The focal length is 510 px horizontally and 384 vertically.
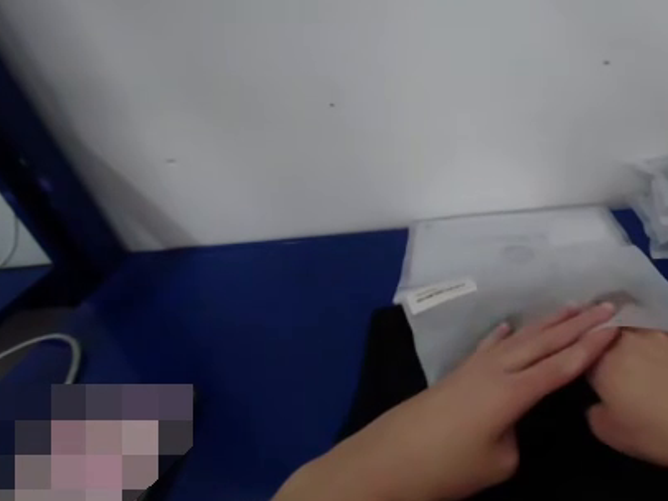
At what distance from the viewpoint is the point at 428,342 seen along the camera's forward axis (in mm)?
357

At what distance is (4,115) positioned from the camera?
0.495 m

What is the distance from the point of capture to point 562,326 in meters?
0.291

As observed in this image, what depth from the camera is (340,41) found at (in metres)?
0.398

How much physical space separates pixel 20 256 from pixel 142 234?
9.5 cm

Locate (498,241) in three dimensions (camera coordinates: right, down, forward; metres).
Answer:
(0.146, -0.004, 0.466)

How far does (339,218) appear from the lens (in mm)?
546

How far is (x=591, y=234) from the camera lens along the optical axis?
434 mm

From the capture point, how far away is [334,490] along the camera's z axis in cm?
27.5

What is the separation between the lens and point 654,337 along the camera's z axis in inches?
10.72

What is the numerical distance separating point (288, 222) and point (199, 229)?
88 millimetres

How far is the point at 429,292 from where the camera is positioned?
1.298 feet

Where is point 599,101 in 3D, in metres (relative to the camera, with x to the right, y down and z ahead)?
(0.231, -0.166, 0.393)

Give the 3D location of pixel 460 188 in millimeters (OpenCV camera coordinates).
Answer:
(118, -73, 493)
